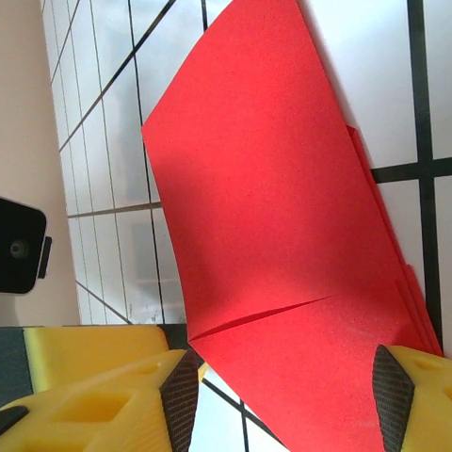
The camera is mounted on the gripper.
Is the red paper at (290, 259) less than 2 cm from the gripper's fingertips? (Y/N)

N

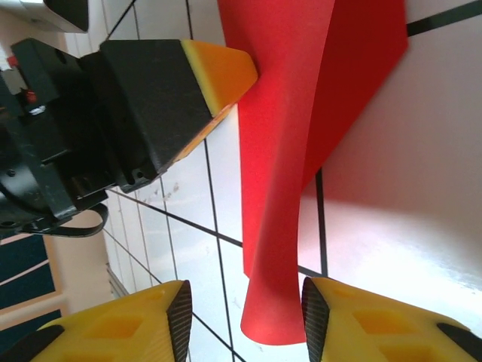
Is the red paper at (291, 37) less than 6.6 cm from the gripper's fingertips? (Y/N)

N

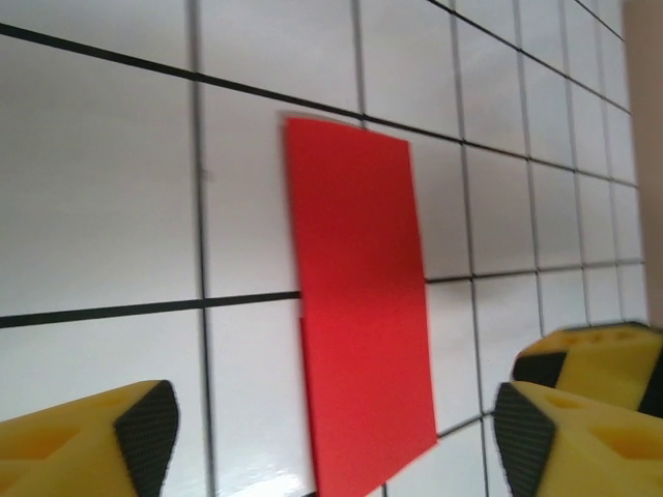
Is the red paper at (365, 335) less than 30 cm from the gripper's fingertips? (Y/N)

Y

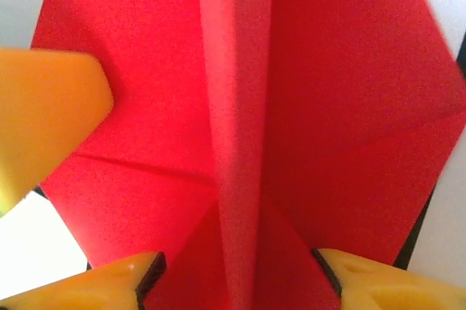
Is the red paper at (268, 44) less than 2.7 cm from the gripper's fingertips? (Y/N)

N

